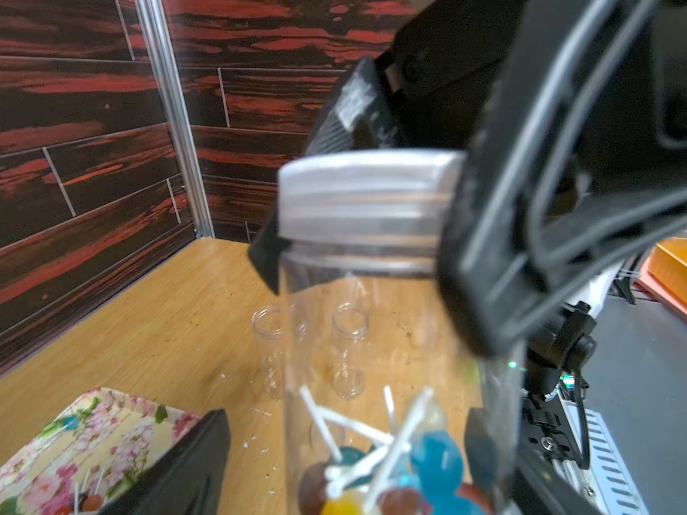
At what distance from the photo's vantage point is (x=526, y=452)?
0.065 meters

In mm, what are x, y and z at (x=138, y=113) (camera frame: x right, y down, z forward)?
(-420, -277, 595)

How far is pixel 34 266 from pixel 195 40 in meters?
0.495

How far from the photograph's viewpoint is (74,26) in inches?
18.43

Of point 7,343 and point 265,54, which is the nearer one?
point 7,343

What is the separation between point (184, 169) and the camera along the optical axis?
721 mm

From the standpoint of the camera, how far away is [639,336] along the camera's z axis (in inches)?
20.06

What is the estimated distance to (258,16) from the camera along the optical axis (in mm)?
563

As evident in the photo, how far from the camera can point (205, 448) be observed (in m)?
0.081

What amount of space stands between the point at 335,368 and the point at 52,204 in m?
0.629

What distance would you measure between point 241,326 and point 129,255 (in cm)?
31.5

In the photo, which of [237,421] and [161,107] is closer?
[237,421]

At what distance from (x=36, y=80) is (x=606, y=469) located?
0.904 m

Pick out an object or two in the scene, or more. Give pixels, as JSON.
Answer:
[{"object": "clear plastic cylinder jar", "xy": [367, 334]}]

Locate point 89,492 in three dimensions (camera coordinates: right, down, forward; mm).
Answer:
(-268, 232, 301)

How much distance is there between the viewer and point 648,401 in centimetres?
40.5

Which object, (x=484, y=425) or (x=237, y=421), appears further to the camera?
(x=237, y=421)

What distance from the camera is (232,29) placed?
582mm
